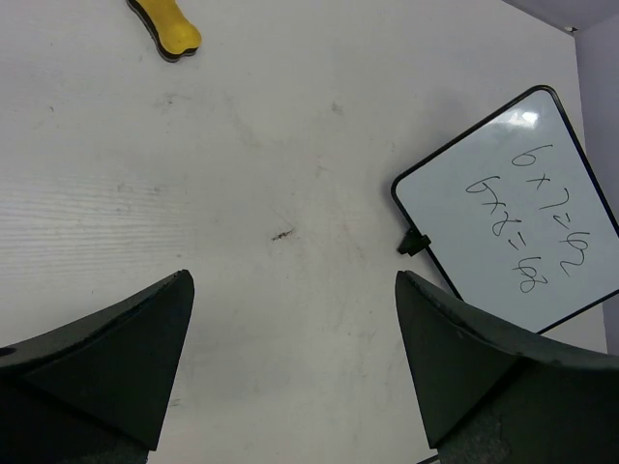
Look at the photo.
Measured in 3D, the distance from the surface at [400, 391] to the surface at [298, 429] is 14.9 centimetres.
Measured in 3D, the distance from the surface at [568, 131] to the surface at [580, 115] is 45.8 centimetres.
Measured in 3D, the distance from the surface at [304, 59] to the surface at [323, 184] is 15.0 centimetres.
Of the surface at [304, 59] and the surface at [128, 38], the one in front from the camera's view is the surface at [128, 38].
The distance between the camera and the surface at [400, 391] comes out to 47.8 centimetres.
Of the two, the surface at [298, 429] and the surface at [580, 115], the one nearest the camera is the surface at [298, 429].
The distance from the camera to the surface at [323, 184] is 44.7 centimetres.
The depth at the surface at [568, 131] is 43.5 centimetres.
